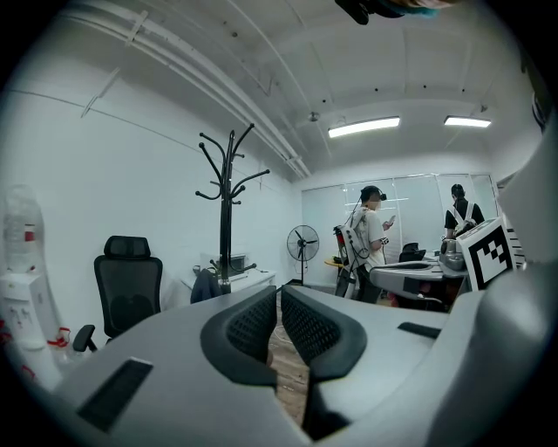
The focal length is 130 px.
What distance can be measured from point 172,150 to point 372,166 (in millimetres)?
3843

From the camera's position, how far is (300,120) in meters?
2.640

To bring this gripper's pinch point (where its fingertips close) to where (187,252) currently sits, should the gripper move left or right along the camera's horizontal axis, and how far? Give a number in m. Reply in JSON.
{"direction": "left", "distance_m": 0.976}

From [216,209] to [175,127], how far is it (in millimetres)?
1113

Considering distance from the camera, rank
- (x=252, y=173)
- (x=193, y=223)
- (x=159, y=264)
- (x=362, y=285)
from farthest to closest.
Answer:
(x=252, y=173) > (x=193, y=223) > (x=362, y=285) > (x=159, y=264)

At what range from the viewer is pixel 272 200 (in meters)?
2.754

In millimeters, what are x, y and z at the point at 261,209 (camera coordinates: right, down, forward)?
(-308, -225, 2427)

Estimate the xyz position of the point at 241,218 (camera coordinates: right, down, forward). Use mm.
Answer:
(-567, -51, 1952)

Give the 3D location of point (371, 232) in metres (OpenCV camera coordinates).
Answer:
(0.838, 0.095, 1.042)

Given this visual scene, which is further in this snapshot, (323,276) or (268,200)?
(323,276)

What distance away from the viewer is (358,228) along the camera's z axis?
1.157 m

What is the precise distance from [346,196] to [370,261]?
7.314 feet

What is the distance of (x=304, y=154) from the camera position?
344.7 cm

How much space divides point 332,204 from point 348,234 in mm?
2114

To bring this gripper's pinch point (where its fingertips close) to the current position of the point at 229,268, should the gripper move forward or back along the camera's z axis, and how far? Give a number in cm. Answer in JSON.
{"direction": "forward", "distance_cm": 45.7}

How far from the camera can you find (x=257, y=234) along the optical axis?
7.430ft

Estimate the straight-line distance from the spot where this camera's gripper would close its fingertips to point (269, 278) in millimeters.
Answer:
1464

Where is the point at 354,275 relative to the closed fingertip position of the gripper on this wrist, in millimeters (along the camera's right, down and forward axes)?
(737, 472, 1033)

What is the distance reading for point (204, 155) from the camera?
56.69 inches

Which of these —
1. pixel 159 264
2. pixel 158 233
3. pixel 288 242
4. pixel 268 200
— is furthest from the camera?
pixel 288 242

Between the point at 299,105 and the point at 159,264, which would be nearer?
the point at 159,264

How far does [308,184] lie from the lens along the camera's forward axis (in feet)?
11.264

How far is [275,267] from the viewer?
2.687 m

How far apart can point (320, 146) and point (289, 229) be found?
2.522 metres

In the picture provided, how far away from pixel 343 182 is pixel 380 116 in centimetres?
184.8

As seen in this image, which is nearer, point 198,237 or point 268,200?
point 198,237

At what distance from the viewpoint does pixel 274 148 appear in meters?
2.268
